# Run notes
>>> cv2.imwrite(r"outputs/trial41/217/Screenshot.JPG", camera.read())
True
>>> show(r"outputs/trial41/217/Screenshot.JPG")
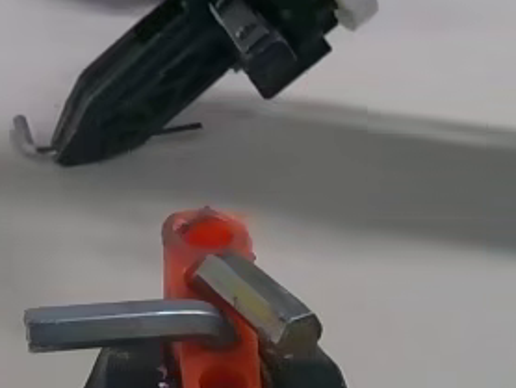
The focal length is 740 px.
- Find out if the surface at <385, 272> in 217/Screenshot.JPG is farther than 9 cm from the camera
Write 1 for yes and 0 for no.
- 1
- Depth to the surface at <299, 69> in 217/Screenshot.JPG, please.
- 24.4 cm
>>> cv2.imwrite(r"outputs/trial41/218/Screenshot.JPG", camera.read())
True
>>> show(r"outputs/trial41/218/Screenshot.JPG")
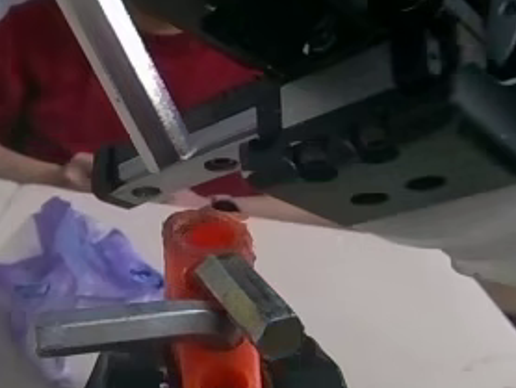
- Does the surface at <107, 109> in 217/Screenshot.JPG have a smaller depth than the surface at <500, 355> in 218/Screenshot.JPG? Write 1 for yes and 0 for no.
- 1
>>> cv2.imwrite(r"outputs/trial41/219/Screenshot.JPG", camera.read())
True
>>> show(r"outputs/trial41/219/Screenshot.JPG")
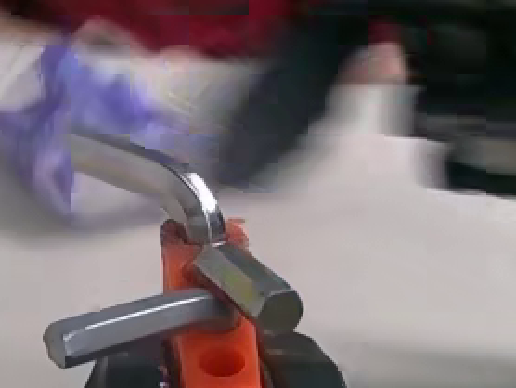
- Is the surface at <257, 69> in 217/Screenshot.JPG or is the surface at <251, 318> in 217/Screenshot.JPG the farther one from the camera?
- The surface at <257, 69> in 217/Screenshot.JPG
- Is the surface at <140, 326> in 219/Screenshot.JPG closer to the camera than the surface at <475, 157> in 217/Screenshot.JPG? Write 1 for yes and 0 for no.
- 1
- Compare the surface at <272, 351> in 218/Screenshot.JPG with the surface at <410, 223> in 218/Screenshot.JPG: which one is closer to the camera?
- The surface at <272, 351> in 218/Screenshot.JPG
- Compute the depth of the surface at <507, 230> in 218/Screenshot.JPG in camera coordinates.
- 14.0 cm
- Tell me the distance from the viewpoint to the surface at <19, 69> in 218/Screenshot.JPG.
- 96.5 cm
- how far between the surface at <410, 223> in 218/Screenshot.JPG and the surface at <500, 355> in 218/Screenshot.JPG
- 40.2 cm
